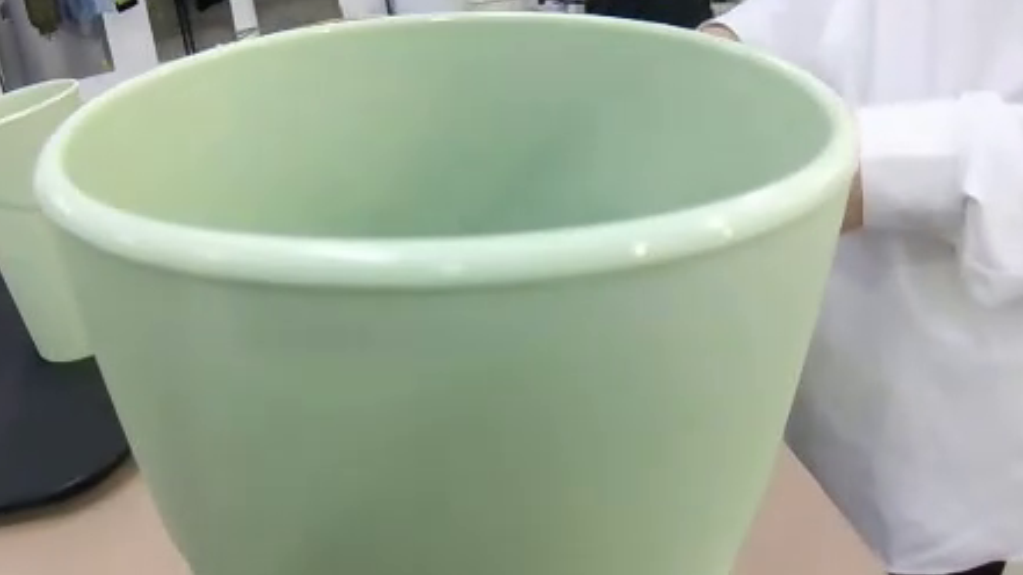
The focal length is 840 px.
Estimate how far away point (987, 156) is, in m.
0.391
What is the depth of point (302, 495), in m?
0.061
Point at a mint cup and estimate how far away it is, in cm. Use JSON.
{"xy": [446, 295], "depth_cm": 5.0}
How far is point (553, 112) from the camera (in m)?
0.111
